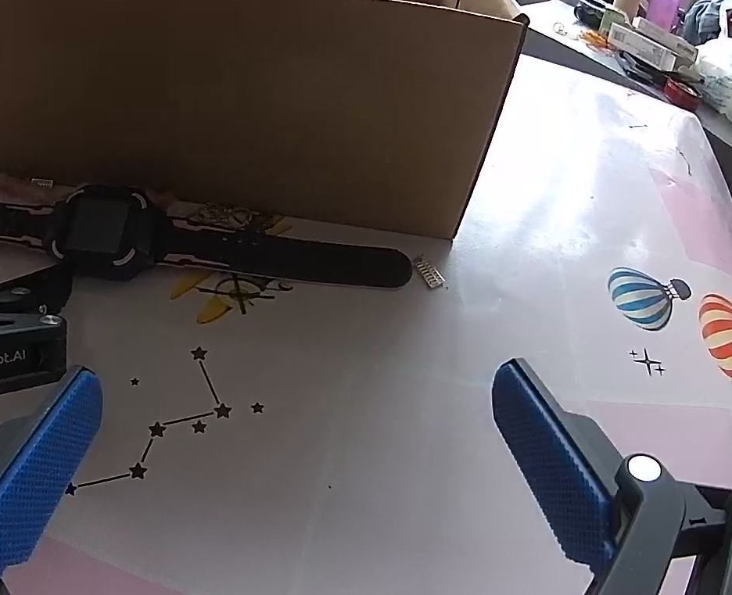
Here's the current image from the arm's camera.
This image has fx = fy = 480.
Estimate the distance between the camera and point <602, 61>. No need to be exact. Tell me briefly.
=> 68 centimeters, roughly.
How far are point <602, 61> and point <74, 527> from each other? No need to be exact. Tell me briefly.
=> Close to 89 centimeters.
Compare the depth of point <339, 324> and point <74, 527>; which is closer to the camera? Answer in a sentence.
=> Point <74, 527> is nearer the lens.
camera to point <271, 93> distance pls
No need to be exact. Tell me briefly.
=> Approximately 17 centimeters.
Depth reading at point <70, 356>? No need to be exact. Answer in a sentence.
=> It's roughly 16 centimeters from the lens.
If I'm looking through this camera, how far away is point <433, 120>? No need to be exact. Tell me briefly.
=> Roughly 18 centimeters from the viewpoint.
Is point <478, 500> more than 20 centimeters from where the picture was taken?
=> no
